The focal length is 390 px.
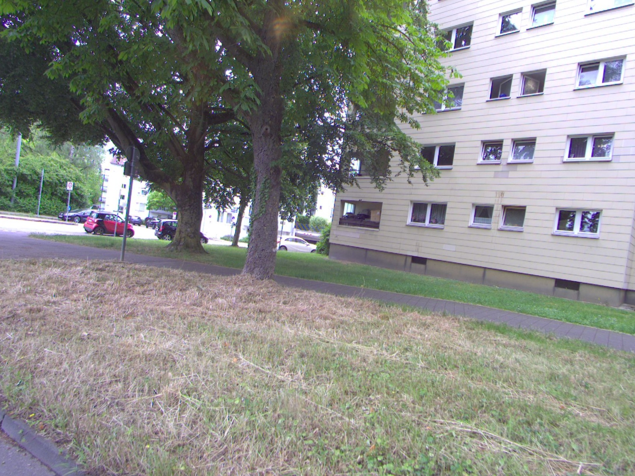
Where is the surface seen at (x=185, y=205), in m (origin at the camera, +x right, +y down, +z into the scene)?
(-5.06, -1.19, 15.21)

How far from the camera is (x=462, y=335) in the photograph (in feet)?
18.2

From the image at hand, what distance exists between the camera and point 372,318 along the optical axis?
588 centimetres

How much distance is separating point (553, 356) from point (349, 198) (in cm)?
1697

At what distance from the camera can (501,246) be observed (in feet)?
52.1

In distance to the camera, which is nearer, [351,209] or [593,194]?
[593,194]

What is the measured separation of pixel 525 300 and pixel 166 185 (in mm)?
13239

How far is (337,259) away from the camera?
21930 mm

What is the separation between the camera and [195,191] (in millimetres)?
15418

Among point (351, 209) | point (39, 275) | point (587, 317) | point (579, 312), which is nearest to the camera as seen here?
point (39, 275)

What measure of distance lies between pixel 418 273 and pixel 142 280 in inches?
540

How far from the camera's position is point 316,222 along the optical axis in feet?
170

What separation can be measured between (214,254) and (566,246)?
13.7 m

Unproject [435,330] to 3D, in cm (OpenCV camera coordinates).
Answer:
(175, 132, 573)

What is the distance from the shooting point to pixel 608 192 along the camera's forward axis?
44.4 ft

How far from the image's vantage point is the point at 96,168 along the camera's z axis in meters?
46.2

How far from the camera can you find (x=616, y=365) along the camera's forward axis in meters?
4.97

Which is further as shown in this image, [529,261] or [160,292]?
[529,261]

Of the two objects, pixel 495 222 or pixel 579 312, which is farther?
pixel 495 222

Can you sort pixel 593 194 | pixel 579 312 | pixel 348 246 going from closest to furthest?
pixel 579 312
pixel 593 194
pixel 348 246

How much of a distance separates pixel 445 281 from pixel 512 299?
3.20 metres

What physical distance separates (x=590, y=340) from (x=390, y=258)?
41.8ft

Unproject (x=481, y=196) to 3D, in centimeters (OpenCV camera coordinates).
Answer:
(699, -172, 1660)
